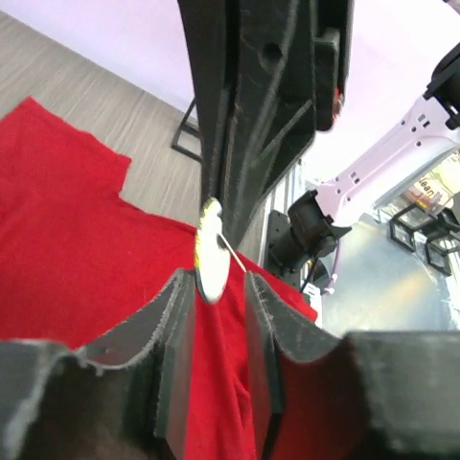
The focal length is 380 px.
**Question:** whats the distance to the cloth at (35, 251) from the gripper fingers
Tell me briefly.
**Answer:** Around 0.379 meters, I'd say.

